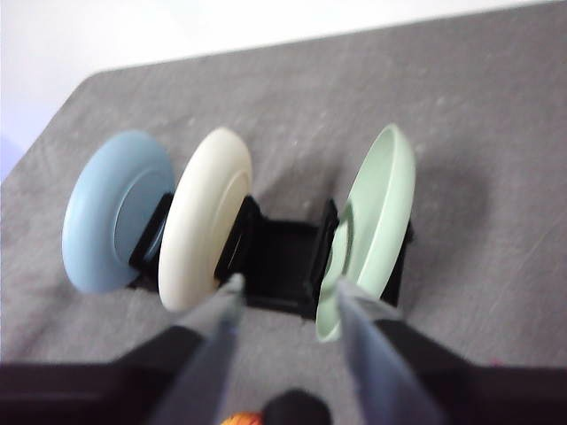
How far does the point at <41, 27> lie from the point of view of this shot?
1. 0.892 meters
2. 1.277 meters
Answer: 1
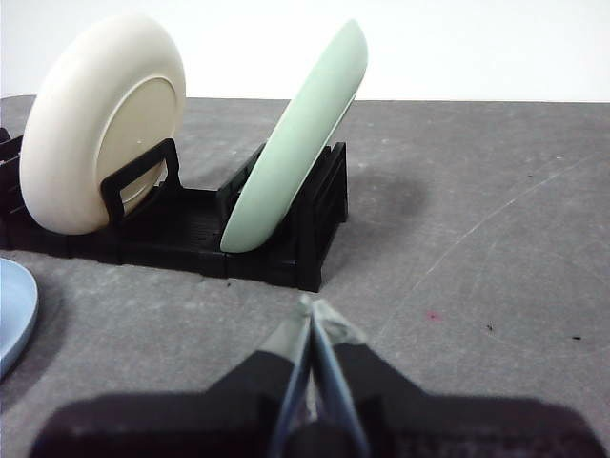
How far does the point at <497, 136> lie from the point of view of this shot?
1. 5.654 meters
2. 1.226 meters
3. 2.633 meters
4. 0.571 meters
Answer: 4
